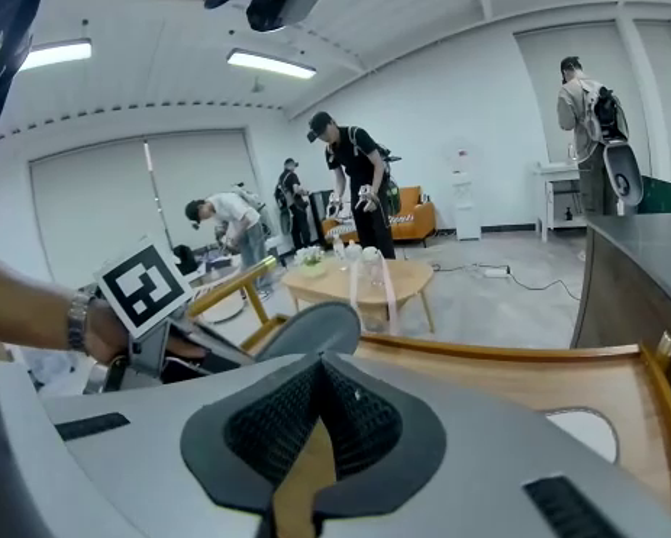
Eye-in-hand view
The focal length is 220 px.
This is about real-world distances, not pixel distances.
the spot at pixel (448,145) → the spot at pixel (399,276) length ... 8.0ft
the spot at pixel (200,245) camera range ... 10.0ft
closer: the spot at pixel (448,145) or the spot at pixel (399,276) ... the spot at pixel (399,276)
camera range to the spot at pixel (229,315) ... 6.6ft
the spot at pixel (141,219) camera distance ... 7.8ft
